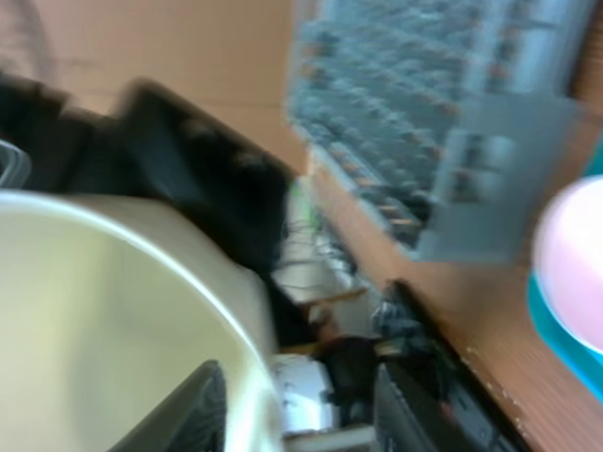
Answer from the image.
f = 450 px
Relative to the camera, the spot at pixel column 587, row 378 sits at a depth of 348 millimeters.
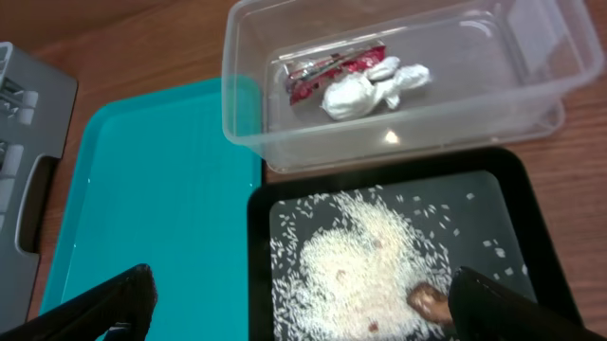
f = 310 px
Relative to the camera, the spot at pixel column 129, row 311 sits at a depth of 81 millimeters.
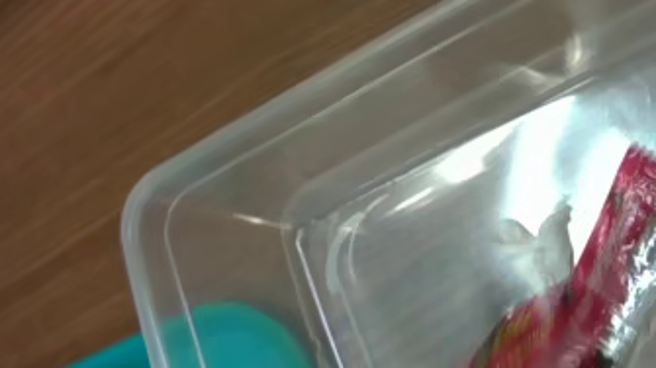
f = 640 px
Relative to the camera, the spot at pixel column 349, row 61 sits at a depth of 198 millimeters.
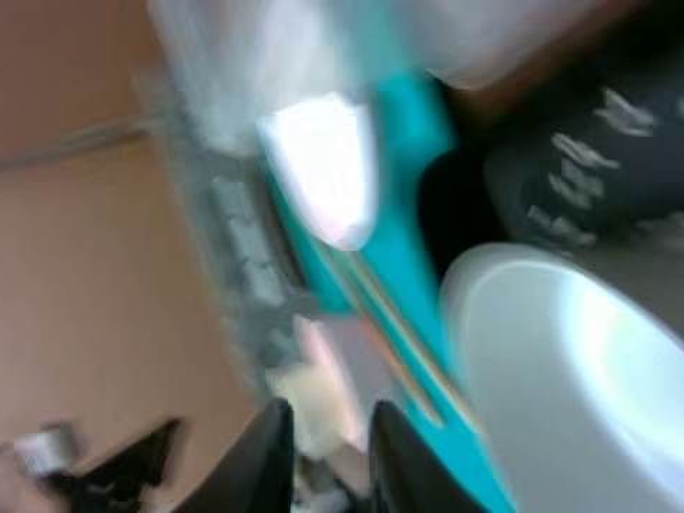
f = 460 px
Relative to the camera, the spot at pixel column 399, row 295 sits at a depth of 310 millimeters.
